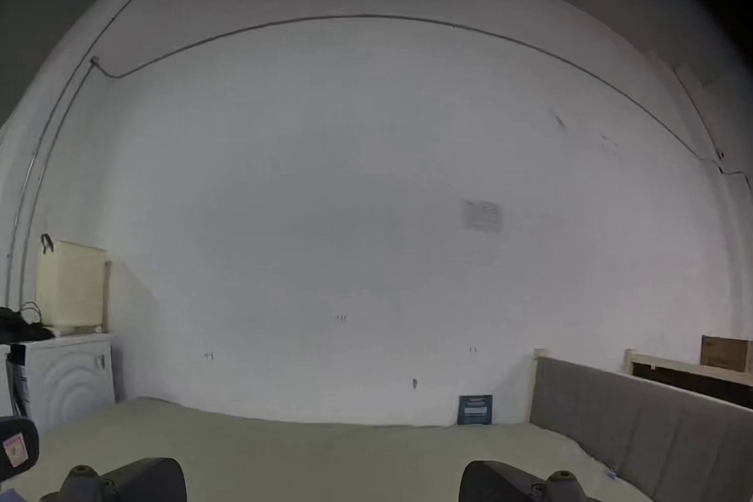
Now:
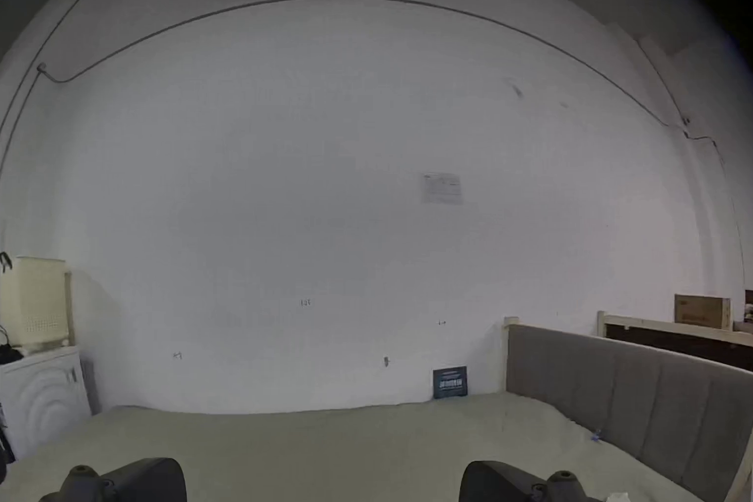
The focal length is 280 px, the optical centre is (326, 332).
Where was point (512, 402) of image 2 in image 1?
[534, 433]
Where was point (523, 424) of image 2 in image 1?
[542, 457]
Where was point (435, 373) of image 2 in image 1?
[461, 399]
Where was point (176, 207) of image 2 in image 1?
[221, 211]
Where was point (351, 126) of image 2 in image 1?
[397, 147]
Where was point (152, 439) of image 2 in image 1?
[174, 433]
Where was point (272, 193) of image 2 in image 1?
[316, 207]
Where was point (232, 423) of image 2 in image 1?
[255, 427]
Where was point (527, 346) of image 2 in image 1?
[554, 379]
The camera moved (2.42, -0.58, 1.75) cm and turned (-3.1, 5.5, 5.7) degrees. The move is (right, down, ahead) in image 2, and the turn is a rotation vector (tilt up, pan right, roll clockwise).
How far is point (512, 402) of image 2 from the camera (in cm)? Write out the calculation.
Match in image 1: (534, 433)
Lens distortion: too large to triangulate
Depth ≈ 94.1 cm
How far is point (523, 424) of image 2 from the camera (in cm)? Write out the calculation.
Match in image 1: (542, 457)
Lens distortion: too large to triangulate
Depth ≈ 74.9 cm
